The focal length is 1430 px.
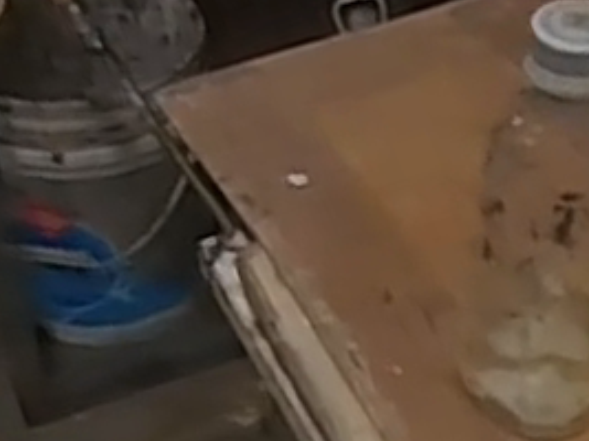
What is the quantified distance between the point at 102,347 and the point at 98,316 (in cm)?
3.5

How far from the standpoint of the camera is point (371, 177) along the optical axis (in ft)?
2.12

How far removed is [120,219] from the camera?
5.305ft

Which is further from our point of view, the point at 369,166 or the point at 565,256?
the point at 369,166

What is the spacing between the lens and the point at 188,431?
5.136 feet

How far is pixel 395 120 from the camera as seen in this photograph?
68.3 cm

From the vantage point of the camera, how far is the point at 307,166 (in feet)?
2.16

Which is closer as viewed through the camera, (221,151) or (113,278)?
(221,151)

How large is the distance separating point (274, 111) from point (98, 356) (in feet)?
3.07

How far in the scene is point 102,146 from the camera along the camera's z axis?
4.865 ft

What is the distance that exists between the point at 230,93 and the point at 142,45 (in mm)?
955

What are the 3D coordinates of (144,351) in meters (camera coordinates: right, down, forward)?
(-0.168, 0.148, 1.611)

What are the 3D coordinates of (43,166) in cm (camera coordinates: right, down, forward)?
(-25.9, -5.6, 148.8)

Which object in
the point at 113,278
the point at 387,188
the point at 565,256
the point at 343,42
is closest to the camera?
the point at 565,256

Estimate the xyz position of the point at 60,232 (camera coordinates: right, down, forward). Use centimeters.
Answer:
(-25.8, 1.4, 159.3)

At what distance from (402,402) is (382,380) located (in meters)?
0.01

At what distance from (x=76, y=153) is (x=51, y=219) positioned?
0.479 feet

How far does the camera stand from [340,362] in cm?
55.6

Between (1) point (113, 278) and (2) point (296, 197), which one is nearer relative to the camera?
(2) point (296, 197)

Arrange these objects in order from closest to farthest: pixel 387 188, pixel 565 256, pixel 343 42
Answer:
pixel 565 256
pixel 387 188
pixel 343 42

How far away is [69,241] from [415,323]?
106.6cm

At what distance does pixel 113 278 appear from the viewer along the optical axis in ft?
5.28

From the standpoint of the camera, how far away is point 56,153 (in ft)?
4.87
